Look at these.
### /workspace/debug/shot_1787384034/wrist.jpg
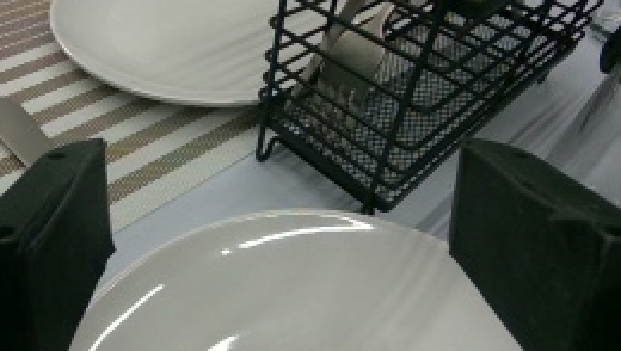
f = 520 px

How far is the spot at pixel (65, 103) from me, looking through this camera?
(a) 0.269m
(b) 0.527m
a
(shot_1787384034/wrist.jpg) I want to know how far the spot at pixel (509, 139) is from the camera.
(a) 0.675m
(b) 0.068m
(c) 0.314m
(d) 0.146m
c
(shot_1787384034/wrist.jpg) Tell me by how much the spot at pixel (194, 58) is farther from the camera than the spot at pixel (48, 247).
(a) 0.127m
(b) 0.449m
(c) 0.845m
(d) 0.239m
d
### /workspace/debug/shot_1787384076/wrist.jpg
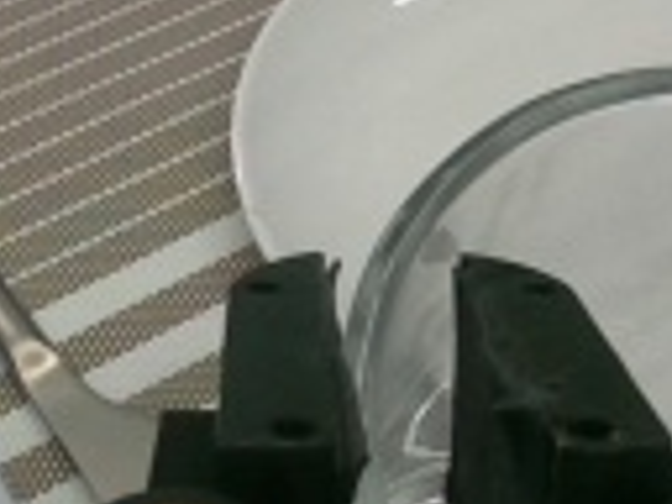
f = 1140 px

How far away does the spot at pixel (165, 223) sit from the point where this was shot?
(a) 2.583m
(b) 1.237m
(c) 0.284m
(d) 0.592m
c
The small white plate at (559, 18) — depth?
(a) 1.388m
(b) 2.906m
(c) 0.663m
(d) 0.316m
d
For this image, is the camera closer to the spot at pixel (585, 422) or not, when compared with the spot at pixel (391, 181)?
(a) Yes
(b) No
a
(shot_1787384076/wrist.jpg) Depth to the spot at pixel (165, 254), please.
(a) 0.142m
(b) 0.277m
b
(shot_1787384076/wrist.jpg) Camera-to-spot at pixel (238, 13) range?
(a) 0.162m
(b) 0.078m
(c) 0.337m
c
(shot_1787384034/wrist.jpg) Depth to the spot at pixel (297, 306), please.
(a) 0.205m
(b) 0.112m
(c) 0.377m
a
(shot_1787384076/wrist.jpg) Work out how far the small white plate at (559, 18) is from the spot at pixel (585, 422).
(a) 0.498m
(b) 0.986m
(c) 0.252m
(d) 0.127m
c
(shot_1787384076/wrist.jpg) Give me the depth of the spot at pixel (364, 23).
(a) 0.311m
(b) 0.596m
a
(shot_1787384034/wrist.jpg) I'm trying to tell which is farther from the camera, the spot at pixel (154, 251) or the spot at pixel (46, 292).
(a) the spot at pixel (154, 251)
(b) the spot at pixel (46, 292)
a
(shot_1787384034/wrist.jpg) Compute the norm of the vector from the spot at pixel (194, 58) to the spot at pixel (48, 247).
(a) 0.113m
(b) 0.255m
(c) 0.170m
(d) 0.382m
b
